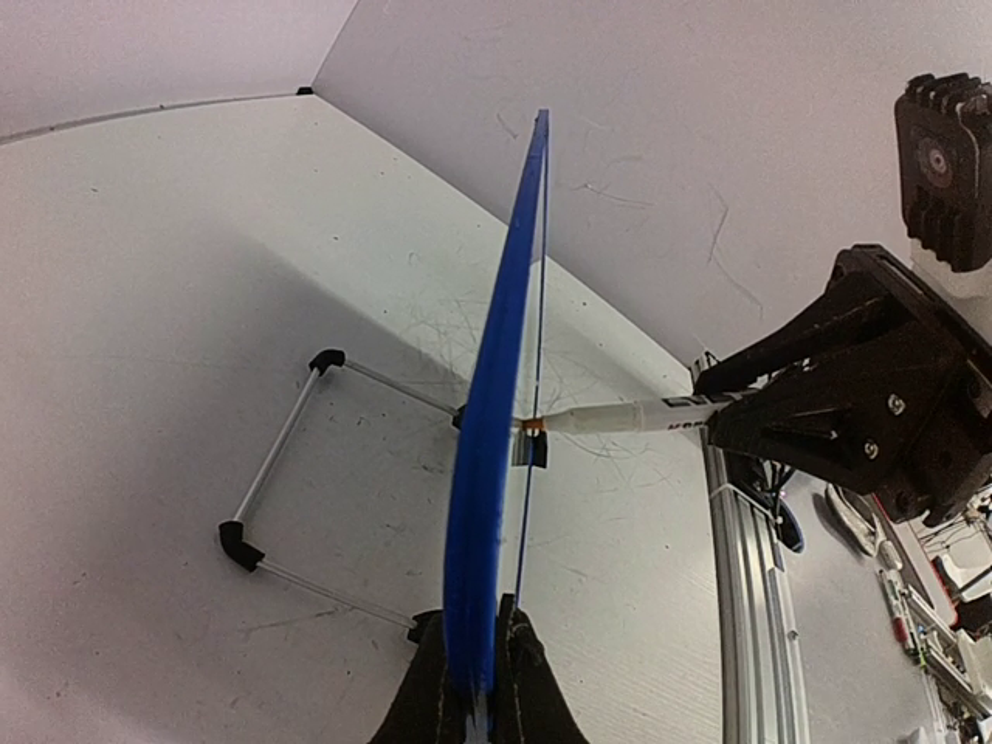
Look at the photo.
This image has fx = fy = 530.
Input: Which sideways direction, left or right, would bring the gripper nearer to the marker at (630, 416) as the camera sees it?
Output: Right.
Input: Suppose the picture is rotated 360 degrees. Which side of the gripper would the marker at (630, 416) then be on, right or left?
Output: Right.
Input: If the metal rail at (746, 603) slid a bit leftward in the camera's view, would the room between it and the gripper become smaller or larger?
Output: Smaller.
